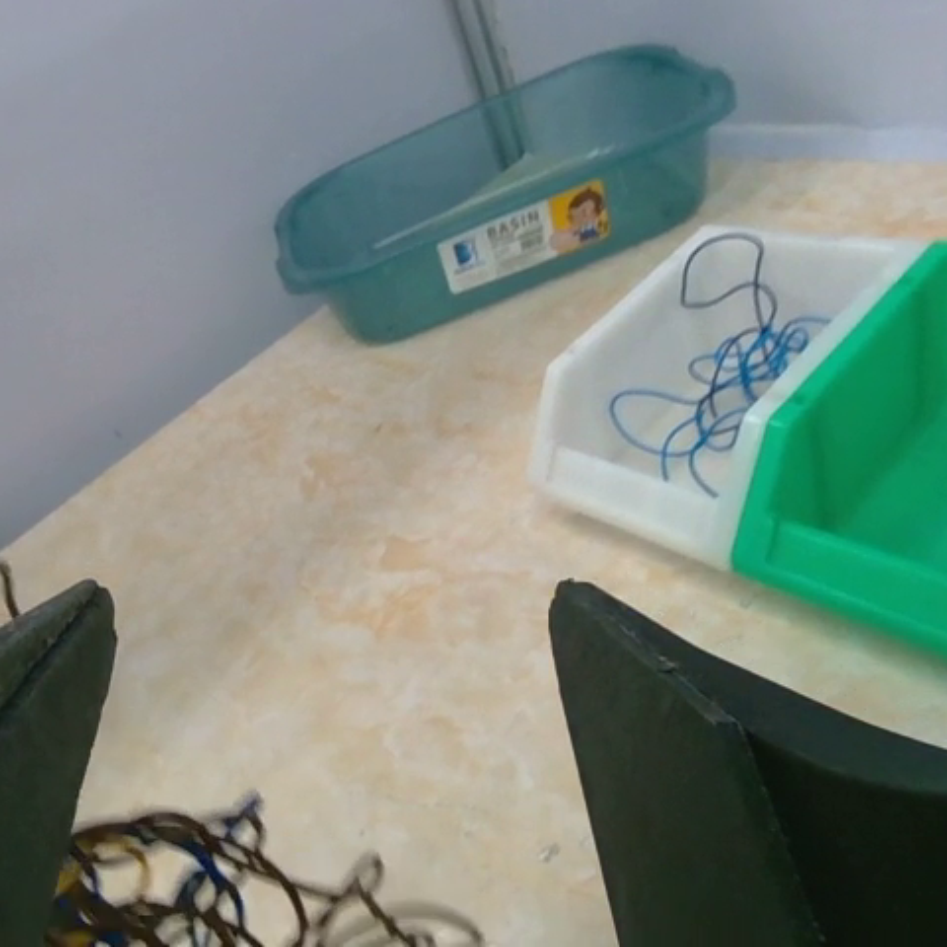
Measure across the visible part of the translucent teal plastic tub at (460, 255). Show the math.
Actual span ≈ 34.7 cm
Edge pixels: (284, 285), (733, 100)
Apparent span = √((733 − 284)² + (285 − 100)²) = 486 px
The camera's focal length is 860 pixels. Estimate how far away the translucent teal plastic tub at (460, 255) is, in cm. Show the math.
Distance from the camera = focal length × actual span / apparent span = 860 × 34.7 / 486 = 61.4 cm
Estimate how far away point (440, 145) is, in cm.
82.4
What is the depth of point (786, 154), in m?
0.673
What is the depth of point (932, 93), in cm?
59.4
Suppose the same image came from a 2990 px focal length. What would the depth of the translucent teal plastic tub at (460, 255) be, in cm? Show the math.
Distance from the camera = focal length × actual span / apparent span = 2990 × 34.7 / 486 = 213.5 cm
